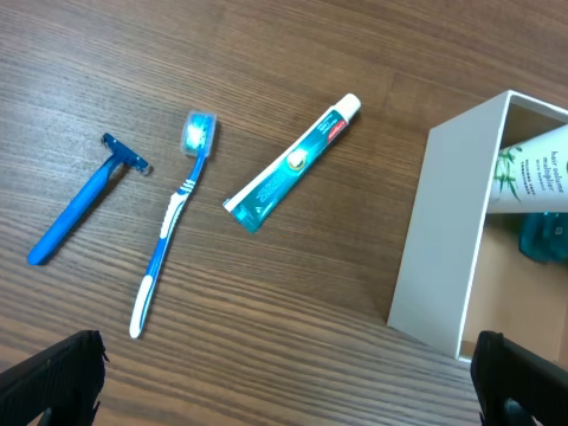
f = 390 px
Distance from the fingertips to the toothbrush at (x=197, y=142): 24.0cm.
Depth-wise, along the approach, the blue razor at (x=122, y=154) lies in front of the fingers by 21.4cm.
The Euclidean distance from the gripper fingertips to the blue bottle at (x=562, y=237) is 31.9cm.
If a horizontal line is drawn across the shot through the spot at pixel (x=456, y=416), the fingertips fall above it.
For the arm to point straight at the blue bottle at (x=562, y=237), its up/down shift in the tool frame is 8.5cm down.
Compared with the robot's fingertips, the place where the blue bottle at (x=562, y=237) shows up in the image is higher.
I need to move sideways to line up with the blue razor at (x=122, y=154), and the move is 12.9cm to the left.
